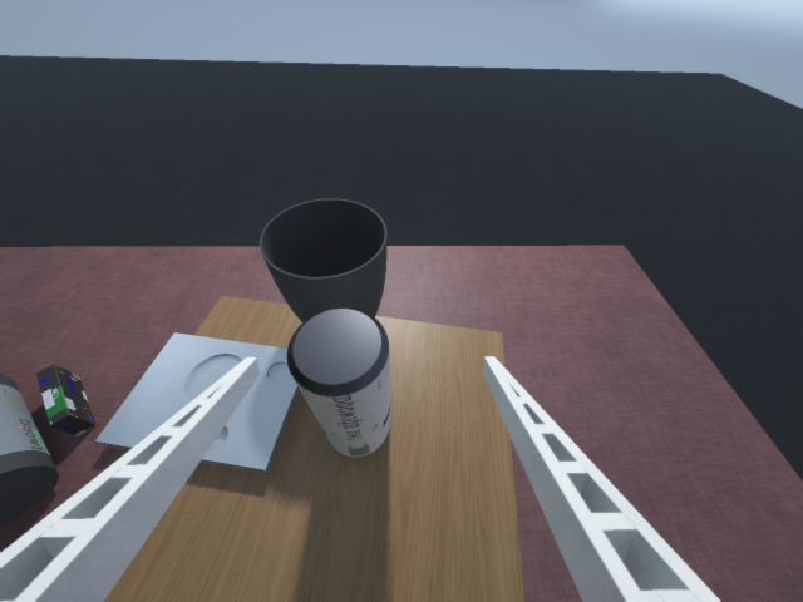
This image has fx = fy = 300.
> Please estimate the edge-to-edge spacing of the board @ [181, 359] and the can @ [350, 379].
3 cm.
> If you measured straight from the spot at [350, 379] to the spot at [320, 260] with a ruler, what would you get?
20 cm.
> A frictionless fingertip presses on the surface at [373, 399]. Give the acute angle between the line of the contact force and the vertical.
90°.
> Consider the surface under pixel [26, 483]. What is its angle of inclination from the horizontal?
90°.
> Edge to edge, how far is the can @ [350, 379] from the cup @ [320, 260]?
4 cm.
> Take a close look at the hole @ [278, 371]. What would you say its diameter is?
2 cm.
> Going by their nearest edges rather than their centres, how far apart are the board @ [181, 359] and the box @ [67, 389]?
2 cm.
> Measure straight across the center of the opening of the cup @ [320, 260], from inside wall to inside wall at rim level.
9 cm.
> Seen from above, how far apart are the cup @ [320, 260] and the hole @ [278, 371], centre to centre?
8 cm.
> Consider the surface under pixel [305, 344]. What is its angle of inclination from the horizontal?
0°.
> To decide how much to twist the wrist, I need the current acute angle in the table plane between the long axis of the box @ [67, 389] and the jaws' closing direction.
46°.
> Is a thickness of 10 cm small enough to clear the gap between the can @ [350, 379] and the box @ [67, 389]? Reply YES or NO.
YES.
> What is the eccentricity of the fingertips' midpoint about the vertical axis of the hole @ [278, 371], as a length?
11 cm.
